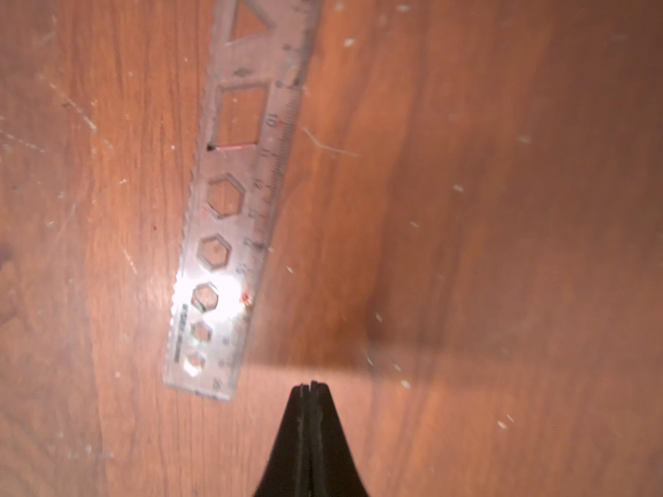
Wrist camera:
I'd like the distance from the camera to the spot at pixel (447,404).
4.7 inches

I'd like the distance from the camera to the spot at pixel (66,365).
4.3 inches

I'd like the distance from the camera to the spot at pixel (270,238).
3.9 inches

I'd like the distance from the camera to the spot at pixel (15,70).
3.2 inches

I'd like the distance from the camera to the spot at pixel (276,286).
4.0 inches

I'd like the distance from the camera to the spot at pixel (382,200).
3.8 inches

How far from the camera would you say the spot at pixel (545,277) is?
4.2 inches

